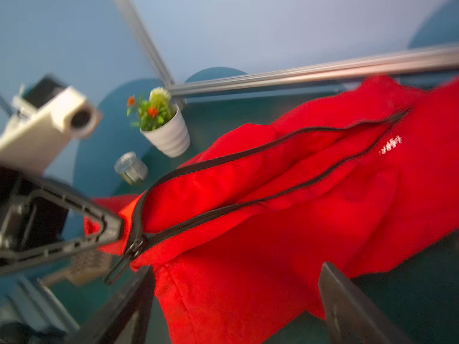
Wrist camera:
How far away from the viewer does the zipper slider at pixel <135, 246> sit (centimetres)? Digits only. 15.9
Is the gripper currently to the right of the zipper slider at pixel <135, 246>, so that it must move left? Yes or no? yes
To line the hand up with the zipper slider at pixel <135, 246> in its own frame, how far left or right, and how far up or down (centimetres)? 7.5 to the left; 4.2 down
